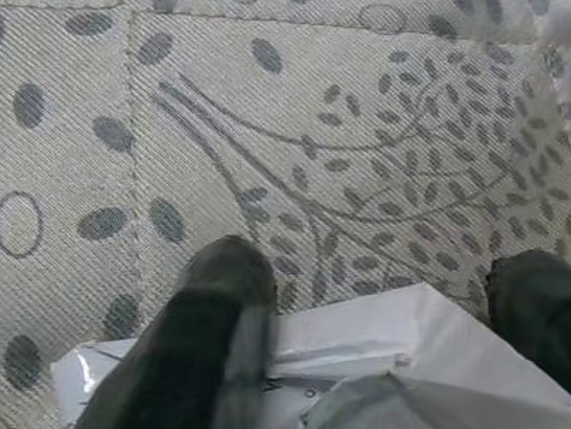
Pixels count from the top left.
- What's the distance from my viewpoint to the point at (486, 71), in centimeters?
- 12.5 centimeters.
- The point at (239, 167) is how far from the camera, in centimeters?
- It's about 10.7 centimeters away.
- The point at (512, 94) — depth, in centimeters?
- Maybe 12.4 centimeters.
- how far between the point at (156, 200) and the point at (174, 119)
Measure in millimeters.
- roughly 16 millimeters
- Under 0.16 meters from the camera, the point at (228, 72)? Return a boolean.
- true
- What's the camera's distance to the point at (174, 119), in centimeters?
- Roughly 10.8 centimeters from the viewpoint.
